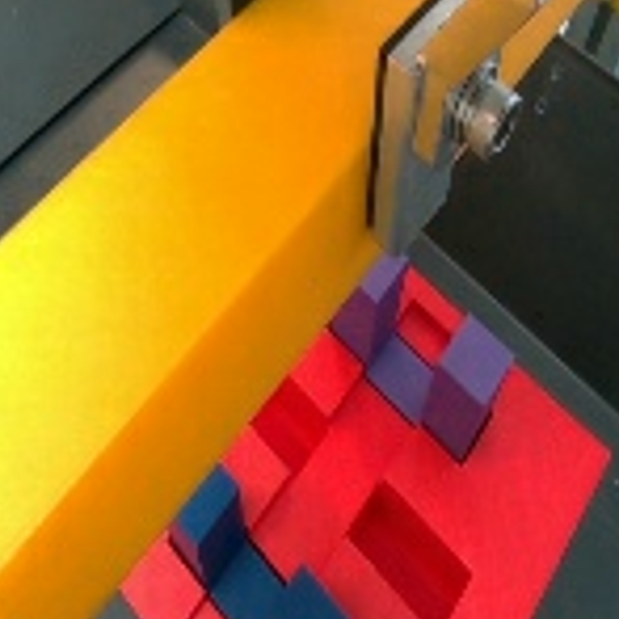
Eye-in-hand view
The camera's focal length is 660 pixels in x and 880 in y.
<question>Compute the depth of the red board at (444, 520) in camera coordinates. Use cm.</question>
<answer>37.0</answer>
<question>Let me know the depth of the spot at (317, 473). Use cm.</question>
<answer>39.0</answer>
<question>What's the depth of the spot at (410, 225) in this frame? Use cm.</question>
<answer>14.2</answer>
